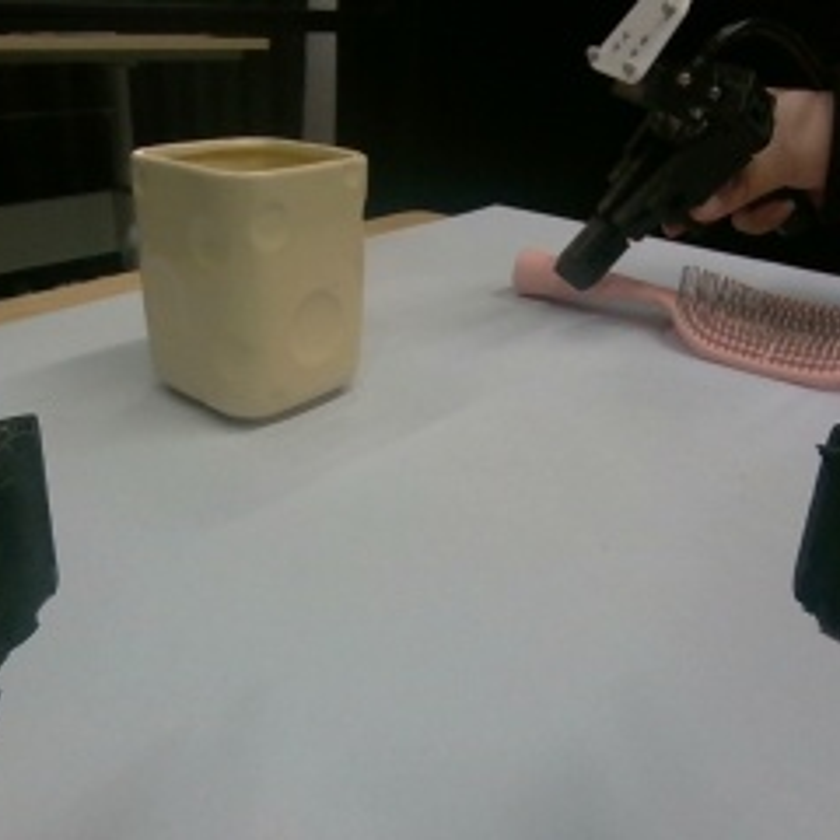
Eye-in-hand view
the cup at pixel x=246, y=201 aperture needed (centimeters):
9.8
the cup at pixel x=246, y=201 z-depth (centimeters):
28.7
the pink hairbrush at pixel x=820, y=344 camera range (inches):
16.6
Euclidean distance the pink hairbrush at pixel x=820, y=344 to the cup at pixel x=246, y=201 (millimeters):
331
